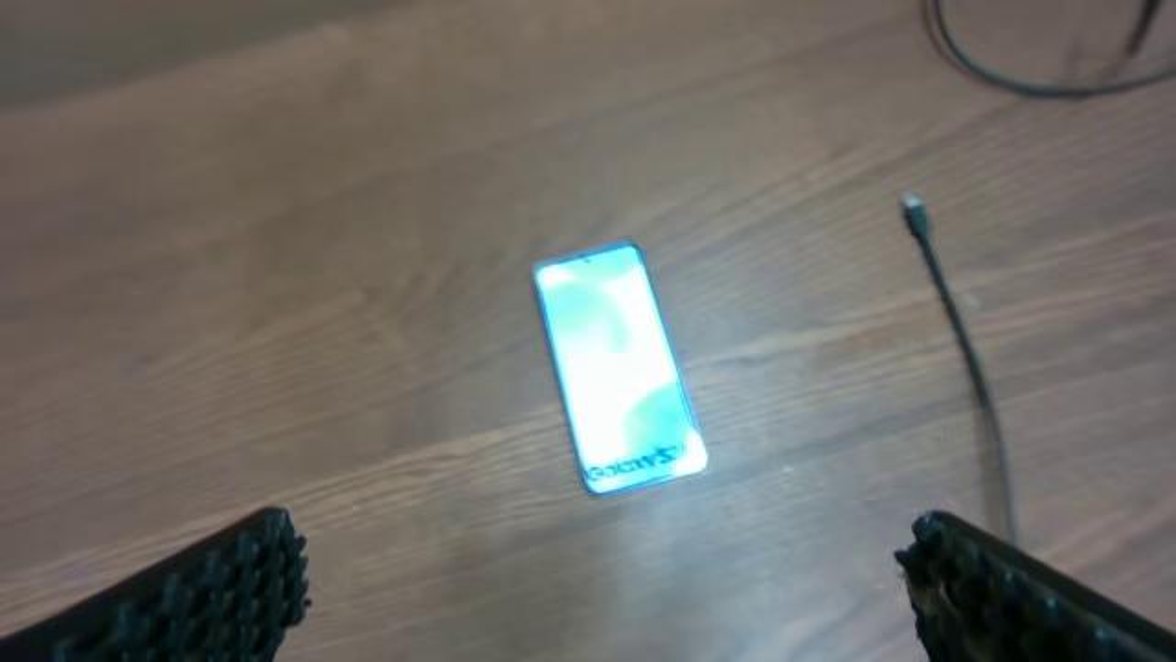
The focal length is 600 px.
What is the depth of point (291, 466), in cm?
38.6
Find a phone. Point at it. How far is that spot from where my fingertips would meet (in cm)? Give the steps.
Where the fingertips would meet: pixel (583, 543), depth ≈ 9.5 cm
Phone: pixel (631, 412), depth ≈ 37.6 cm
Ahead = object depth - fingertip depth = 37.6 - 9.5 = 28.1 cm
Right of the fingertips ≈ 2.7 cm
Down from the fingertips ≈ 1.7 cm
Straight-line distance = √(ahead² + right² + down²) = √(28.1² + 2.7² + 1.7²) = 28.3 cm
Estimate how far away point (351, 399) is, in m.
0.40
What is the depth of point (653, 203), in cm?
43.0
